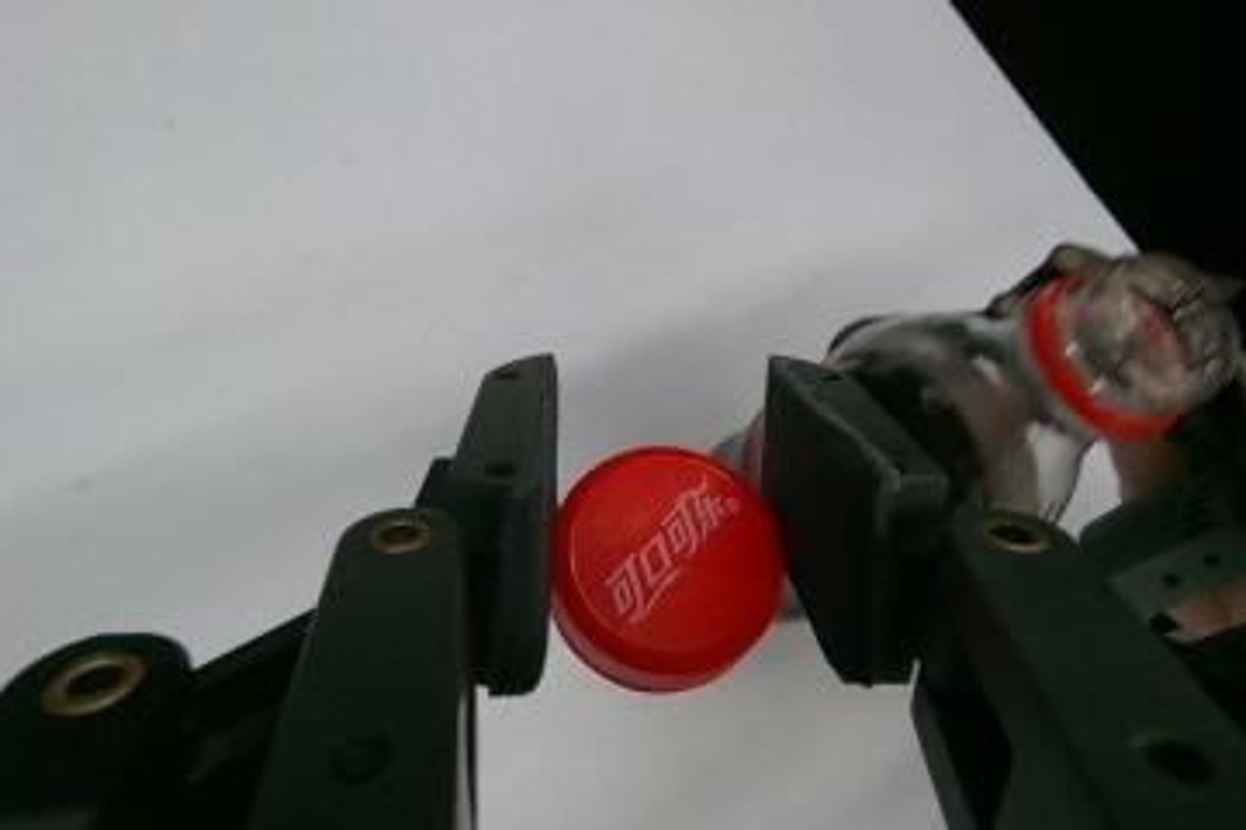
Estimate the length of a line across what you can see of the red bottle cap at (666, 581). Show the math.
Real span ≈ 3.1 cm
Opposite edges: (666, 447), (666, 689)
Apparent span = 689 − 447 = 242 px
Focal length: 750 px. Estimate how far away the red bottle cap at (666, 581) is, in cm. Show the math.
Distance = focal length × real span ÷ apparent span = 750 × 3.1 ÷ 242 = 9.6 cm
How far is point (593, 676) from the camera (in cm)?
26.5
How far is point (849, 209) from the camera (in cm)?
39.0
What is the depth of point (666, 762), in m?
0.264
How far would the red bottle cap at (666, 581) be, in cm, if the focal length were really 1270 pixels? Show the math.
Distance = focal length × real span ÷ apparent span = 1270 × 3.1 ÷ 242 = 16.3 cm
